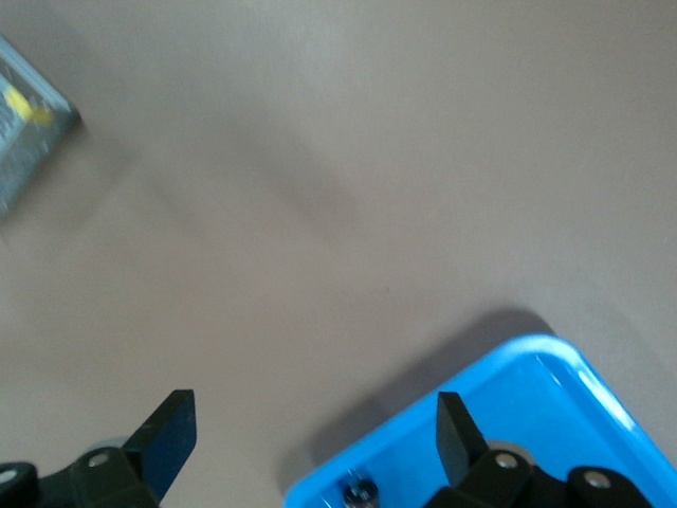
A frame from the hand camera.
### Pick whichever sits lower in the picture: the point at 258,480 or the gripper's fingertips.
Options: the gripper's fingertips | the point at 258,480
the point at 258,480

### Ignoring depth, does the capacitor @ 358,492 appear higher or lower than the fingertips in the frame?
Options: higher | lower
lower

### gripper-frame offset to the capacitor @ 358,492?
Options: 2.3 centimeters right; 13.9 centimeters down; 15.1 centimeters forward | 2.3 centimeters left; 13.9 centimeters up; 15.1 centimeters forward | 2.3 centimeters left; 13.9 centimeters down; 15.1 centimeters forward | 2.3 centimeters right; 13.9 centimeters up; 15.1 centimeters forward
2.3 centimeters right; 13.9 centimeters down; 15.1 centimeters forward

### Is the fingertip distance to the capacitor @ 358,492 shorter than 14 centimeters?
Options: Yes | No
No

